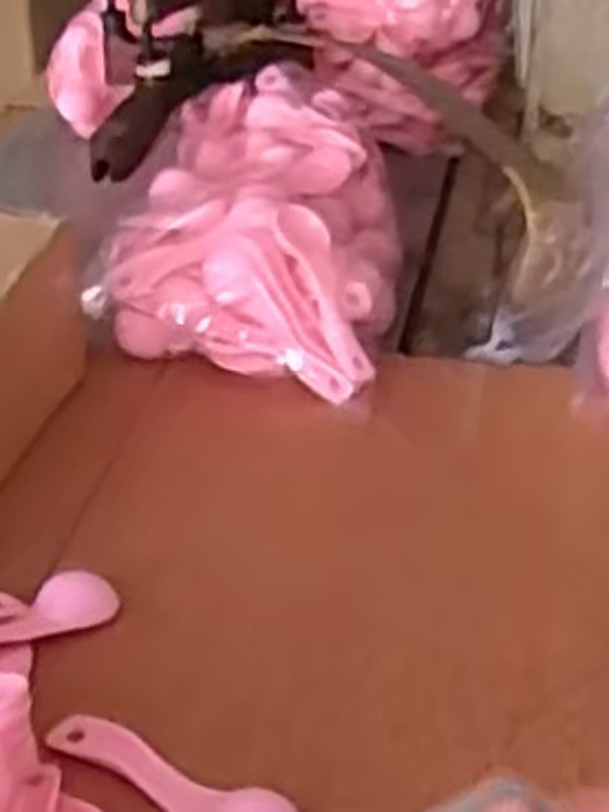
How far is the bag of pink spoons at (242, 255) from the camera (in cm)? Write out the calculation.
Edge pixels: (270, 65), (268, 377)
Actual size ≈ 20.3 cm
Apparent size = √((270 − 268)² + (377 − 65)²) = 312 px
Focal length ≈ 1390 px
Distance = focal length × actual size / apparent size = 1390 × 20.3 / 312 = 90.4 cm
